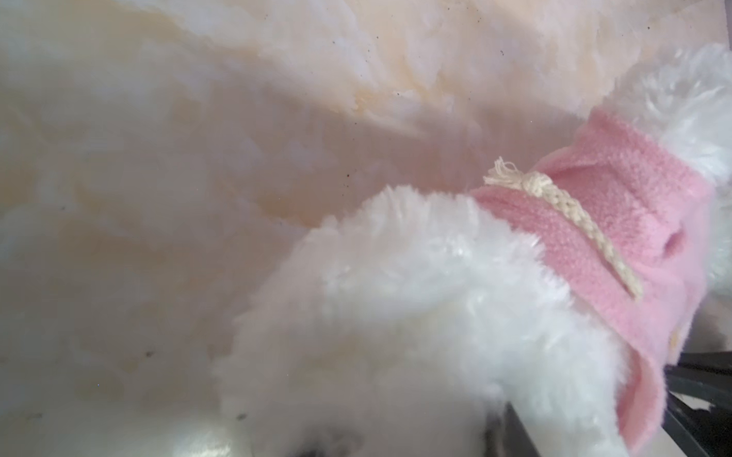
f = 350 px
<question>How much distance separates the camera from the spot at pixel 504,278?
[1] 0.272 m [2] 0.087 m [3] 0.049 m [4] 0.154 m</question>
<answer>2</answer>
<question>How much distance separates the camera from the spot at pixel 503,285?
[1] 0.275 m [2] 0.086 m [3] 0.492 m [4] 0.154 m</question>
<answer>2</answer>
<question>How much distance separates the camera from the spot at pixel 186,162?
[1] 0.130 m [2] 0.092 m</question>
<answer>1</answer>
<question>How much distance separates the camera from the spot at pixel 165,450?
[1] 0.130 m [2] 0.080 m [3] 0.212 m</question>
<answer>1</answer>
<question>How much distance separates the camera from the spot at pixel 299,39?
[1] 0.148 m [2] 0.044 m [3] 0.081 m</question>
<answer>1</answer>
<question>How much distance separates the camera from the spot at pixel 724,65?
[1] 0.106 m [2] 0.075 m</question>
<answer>1</answer>
